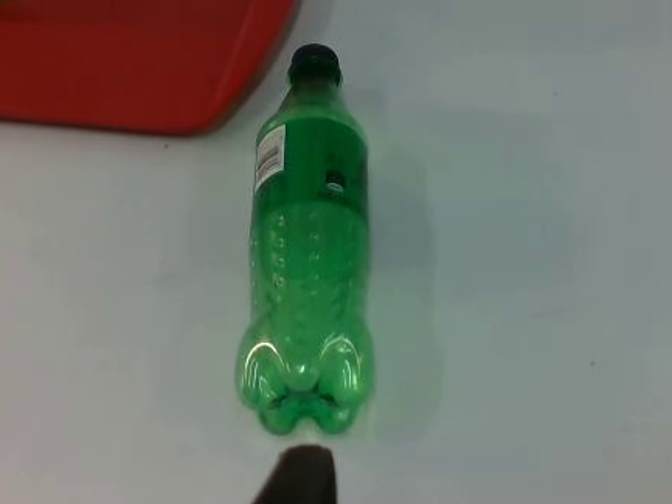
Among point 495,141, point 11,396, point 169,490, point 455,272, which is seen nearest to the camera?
point 169,490

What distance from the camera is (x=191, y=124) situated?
0.566 m

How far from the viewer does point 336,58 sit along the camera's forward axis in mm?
553

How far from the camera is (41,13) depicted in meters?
0.652

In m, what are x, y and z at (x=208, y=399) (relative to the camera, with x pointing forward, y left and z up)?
(0.457, 0.061, -0.071)

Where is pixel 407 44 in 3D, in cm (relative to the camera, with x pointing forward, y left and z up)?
(62.2, -4.7, 13.7)

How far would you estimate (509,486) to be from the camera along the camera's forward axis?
0.419 meters

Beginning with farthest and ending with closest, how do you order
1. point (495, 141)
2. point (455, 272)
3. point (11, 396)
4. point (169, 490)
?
1. point (495, 141)
2. point (455, 272)
3. point (11, 396)
4. point (169, 490)

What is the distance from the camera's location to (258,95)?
23.46 inches

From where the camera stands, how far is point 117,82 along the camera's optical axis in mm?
602

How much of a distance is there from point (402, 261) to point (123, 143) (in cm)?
19.0

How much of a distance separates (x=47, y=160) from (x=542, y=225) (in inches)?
11.40

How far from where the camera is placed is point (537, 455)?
0.428m

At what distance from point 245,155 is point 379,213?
0.300 feet

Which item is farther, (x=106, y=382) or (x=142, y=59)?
(x=142, y=59)

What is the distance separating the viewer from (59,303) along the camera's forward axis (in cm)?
49.8

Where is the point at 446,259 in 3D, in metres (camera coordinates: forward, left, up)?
(0.504, -0.059, -0.004)

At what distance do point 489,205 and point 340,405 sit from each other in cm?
16.6

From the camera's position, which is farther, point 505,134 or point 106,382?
point 505,134

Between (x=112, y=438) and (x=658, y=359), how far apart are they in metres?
0.263

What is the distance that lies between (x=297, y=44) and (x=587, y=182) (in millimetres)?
216

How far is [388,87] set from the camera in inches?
23.43

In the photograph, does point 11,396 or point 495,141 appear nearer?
point 11,396
